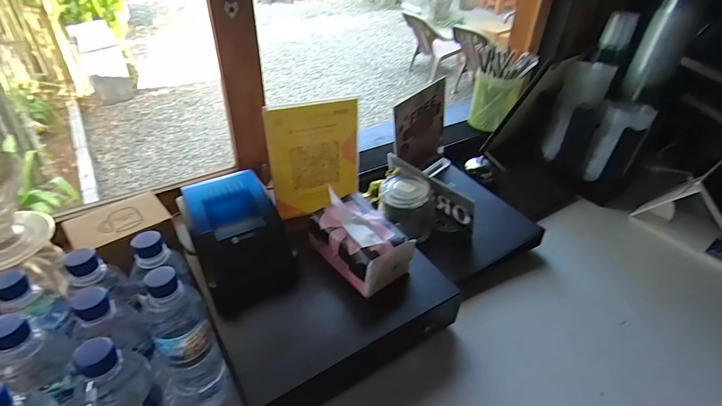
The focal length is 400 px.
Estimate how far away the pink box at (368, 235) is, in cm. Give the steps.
Endpoints: (321, 210), (399, 277)
Real size ≈ 15.5 cm
Size in pixels = √((399 − 321)² + (277 − 210)²) = 103 px
Distance from the camera = focal length × real size ÷ size in pixels = 400 × 15.5 ÷ 103 = 60.2 cm
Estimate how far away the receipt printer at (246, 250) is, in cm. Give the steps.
Endpoints: (215, 177), (263, 299)
Real size ≈ 19.1 cm
Size in pixels = √((263 − 215)² + (299 − 177)²) = 131 px
Distance from the camera = focal length × real size ÷ size in pixels = 400 × 19.1 ÷ 131 = 58.3 cm
